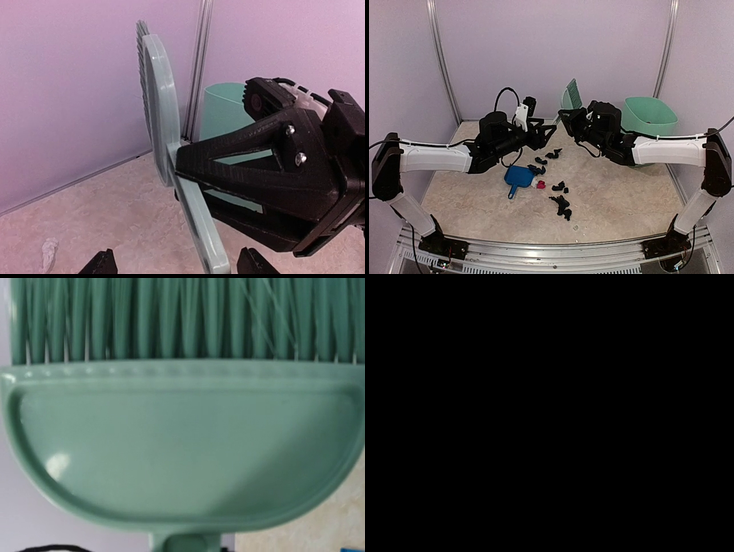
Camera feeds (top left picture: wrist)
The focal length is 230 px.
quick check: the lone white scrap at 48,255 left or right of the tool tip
left
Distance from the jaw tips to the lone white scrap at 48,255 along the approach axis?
approximately 162 millimetres
